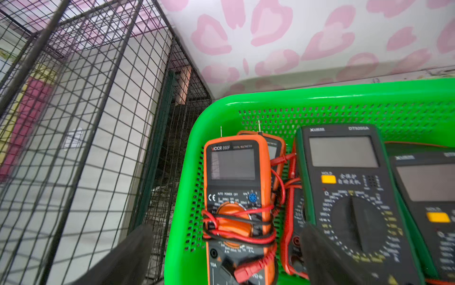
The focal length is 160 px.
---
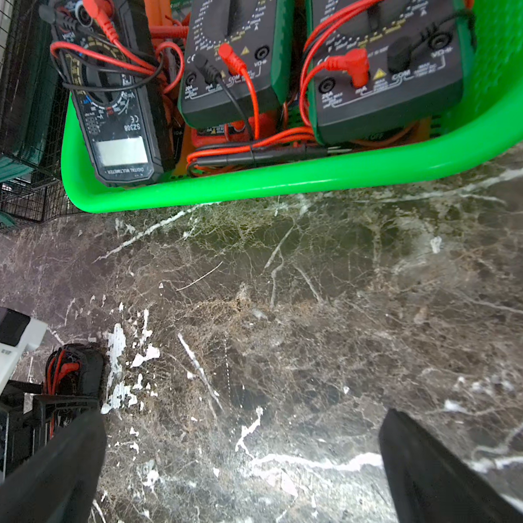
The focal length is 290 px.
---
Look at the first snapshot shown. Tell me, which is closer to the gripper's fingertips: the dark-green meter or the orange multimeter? the orange multimeter
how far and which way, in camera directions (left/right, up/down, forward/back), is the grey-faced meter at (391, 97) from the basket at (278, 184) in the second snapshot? 57 mm right; 38 mm up; 15 mm back
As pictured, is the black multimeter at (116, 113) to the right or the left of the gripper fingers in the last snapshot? left
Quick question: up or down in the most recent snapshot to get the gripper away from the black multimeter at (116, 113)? down
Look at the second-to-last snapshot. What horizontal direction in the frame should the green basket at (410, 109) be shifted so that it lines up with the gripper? left
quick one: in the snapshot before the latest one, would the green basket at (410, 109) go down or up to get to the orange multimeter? down
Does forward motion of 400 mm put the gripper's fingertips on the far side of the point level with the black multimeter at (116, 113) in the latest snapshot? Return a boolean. true
